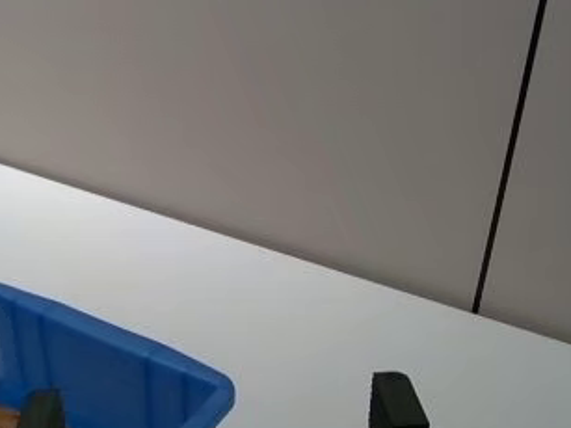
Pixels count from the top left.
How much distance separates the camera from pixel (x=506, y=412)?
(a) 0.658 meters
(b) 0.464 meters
b
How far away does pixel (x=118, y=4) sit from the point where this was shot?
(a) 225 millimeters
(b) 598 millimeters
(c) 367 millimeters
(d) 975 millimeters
b
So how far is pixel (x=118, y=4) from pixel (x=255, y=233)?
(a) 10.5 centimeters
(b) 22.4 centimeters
b
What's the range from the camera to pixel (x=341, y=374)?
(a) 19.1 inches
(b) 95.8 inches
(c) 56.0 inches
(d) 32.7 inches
a
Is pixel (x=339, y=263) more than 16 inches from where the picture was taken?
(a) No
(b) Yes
b
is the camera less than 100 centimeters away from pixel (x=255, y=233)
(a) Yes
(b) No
a
